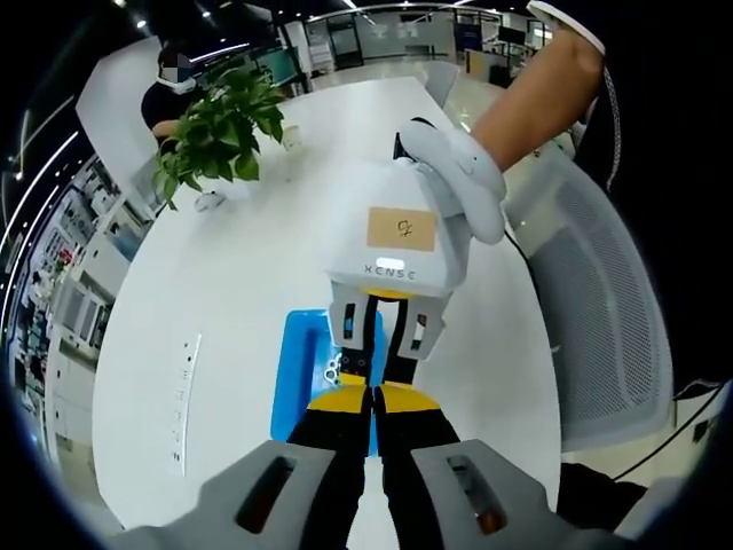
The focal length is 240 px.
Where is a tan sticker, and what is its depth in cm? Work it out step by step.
Pixel: (408, 229)
Edges: (369, 226), (435, 232)
Size in the image = √((435 − 369)² + (232 − 226)²) = 66 px
Actual size ≈ 2.5 cm
Distance = focal length × actual size ÷ size in the image = 240 × 2.5 ÷ 66 = 9.1 cm
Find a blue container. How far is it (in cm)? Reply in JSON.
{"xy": [306, 352], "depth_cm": 31.2}
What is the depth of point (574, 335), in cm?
25.1
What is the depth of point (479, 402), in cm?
24.7
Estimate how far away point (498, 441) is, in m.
0.21
